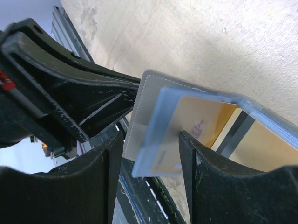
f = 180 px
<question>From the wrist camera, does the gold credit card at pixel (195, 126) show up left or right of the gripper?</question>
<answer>right</answer>
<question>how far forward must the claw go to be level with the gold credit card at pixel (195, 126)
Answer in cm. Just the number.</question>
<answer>0.7</answer>
